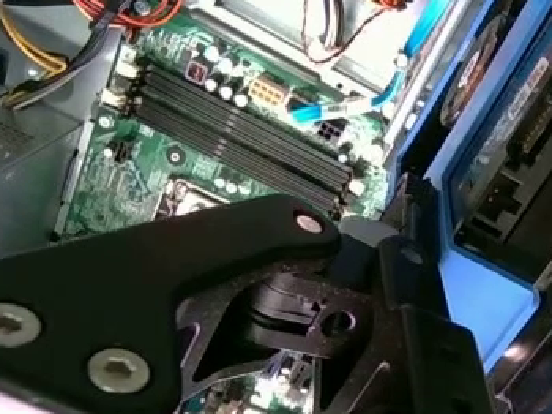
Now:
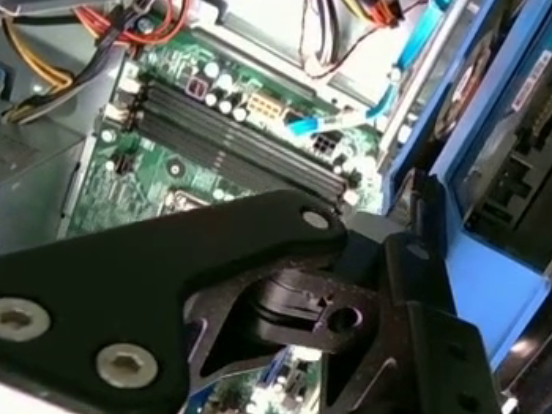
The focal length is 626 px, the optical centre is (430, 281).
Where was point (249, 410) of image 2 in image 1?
[254, 400]
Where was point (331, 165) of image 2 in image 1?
[336, 153]
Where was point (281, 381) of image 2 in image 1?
[285, 373]
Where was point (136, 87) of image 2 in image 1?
[133, 72]
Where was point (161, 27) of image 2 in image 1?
[158, 9]
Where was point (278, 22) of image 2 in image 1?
[280, 3]
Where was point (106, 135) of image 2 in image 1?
[104, 120]
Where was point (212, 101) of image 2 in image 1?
[212, 87]
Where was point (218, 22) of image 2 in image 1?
[218, 3]
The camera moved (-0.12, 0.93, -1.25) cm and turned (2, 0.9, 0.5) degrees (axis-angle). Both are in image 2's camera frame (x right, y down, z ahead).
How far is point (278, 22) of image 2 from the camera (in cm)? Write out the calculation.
In image 1: (280, 3)
Lens distortion: small
Without the rotation = (280, 3) rotated by (-2, -0.9, -0.5) degrees = (270, 29)
Parallax in x = 270 - 278 = -8 px, too small to triangulate
Depth ≈ 36.6 cm
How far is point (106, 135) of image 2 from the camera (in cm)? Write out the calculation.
In image 1: (104, 120)
Lens distortion: small
Without the rotation = (104, 120) rotated by (-2, -0.9, -0.5) degrees = (93, 145)
Parallax in x = 93 - 106 = -13 px
Pixels from centre = 93 - 430 = -337 px
Depth = (focal length · move right - pixels from centre · move ahead) / parallax = (626 · (-0.12) - (-337) · (-1.25)) / (-13) = (-75.12 - 421.25) / (-13) = -496.37 / (-13) = 38.2 cm
